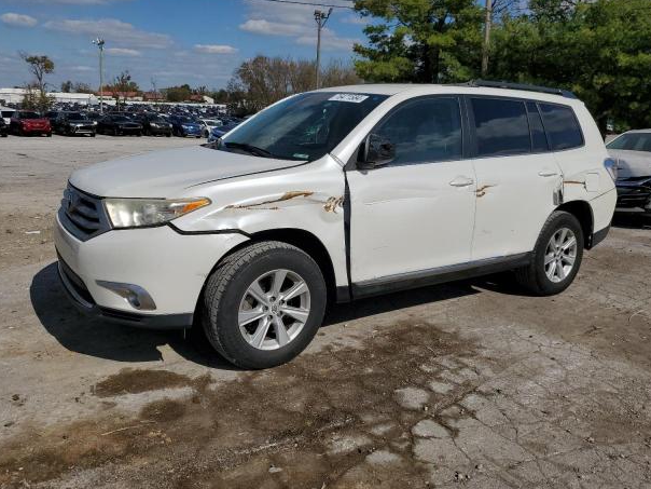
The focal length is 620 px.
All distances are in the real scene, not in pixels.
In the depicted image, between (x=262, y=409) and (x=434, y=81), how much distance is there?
85.6ft

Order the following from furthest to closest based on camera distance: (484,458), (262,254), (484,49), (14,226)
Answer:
(484,49), (14,226), (262,254), (484,458)

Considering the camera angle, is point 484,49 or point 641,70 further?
point 484,49

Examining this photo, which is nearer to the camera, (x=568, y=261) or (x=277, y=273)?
(x=277, y=273)

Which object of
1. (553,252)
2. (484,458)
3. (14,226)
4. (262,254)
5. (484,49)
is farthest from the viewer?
(484,49)

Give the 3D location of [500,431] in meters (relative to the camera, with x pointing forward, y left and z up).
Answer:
(3.37, -0.96, -1.02)

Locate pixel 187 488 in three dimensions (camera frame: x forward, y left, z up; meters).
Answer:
(2.78, 0.63, -1.10)

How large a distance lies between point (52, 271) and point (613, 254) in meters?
6.60

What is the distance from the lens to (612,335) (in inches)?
195

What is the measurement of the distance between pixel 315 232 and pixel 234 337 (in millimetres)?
840

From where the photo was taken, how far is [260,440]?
319 centimetres

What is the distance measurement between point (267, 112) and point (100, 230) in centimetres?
210

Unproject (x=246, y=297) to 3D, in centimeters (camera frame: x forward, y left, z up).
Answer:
(383, 49, -33)

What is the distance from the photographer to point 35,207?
9.60 meters

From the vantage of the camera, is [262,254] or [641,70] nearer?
[262,254]

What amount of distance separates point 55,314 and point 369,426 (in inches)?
112

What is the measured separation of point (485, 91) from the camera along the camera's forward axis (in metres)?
5.07

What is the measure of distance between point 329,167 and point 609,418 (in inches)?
89.0

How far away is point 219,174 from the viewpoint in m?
3.81

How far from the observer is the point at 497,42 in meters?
23.3

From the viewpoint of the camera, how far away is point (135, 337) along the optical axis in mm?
4468

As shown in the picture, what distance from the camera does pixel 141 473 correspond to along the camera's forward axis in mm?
2876

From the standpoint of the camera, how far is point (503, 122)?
513cm
